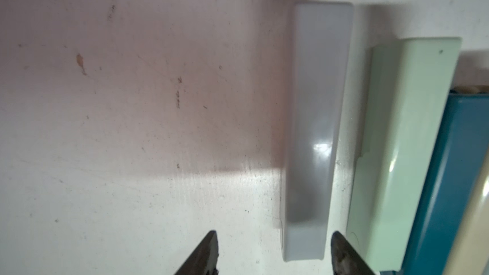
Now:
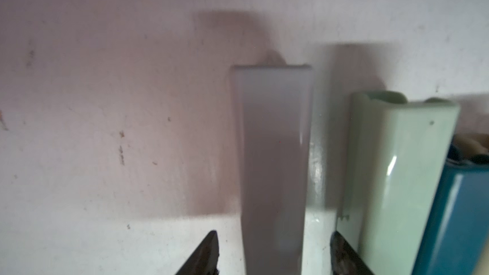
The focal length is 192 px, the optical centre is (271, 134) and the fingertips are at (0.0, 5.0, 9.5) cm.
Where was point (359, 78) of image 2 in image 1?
[378, 34]
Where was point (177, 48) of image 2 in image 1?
[232, 5]
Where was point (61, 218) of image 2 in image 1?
[122, 157]
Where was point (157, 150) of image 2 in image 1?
[208, 95]
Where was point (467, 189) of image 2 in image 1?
[466, 116]
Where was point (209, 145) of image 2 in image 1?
[252, 91]
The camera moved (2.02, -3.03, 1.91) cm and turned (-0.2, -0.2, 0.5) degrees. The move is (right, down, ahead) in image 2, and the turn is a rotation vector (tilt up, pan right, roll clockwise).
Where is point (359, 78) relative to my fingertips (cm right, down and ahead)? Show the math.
In image 1: (378, 34)
Lens distortion: small
Corrected for the turn = (378, 34) rotated by (0.2, 0.2, -0.5) degrees = (378, 32)
Disparity in y = 32 - 78 = -46 px
Pixels from centre = 32 - 134 = -102 px
Depth = (focal length · move down - pixels from centre · move ahead) / disparity = (192 · (-3.03) - (-102) · 1.91) / (-46) = (-581.76 - (-194.82)) / (-46) = -386.94 / (-46) = 8.4 cm
Right of the camera ≈ 3.9 cm
Down from the camera ≈ -2.3 cm
From the fingertips = (right, down, depth) - fingertips = (3.9, -2.3, 8.4) - (0.0, 5.0, 9.5) = (3.9, -7.3, -1.1) cm
Would closing now pinch that exact spot? no
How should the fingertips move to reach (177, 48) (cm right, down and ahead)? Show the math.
In image 1: (232, 5)
Lens distortion: small
Corrected for the turn = (232, 5) rotated by (0.2, 0.2, -0.5) degrees = (231, 4)
Disparity in x = 231 - 177 = 54 px
Pixels from centre = 231 - 271 = -40 px
Depth = (focal length · move right - pixels from centre · move ahead) / disparity = (192 · 2.02 - (-40) · 1.91) / 54 = (387.84 - (-76.4)) / 54 = 464.24 / 54 = 8.6 cm
Right of the camera ≈ -4.2 cm
Down from the camera ≈ -3.6 cm
From the fingertips = (right, down, depth) - fingertips = (-4.2, -3.6, 8.6) - (0.0, 5.0, 9.5) = (-4.2, -8.6, -0.9) cm
Would closing now pinch that exact spot? no
